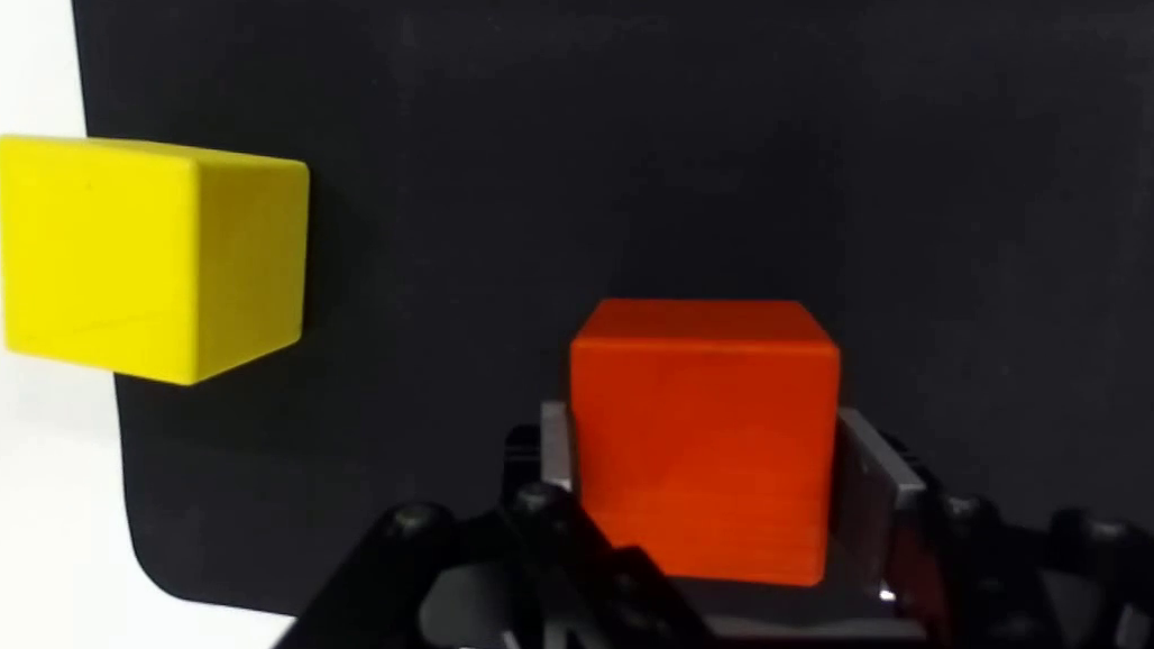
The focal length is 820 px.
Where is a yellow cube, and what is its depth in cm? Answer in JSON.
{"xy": [130, 257], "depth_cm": 17.7}
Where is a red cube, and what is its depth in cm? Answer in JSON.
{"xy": [701, 435], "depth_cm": 15.9}
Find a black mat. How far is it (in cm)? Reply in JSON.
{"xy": [468, 134], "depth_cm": 21.0}
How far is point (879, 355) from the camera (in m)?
0.204
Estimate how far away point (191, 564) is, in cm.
25.9
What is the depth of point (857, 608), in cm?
22.3
